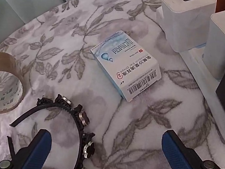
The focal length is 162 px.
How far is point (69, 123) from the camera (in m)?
0.182
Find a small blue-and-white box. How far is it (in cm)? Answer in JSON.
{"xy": [126, 64], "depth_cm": 15.9}
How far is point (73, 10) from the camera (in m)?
0.313
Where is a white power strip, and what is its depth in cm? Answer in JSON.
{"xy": [207, 75], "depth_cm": 12.3}
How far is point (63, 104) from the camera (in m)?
0.190
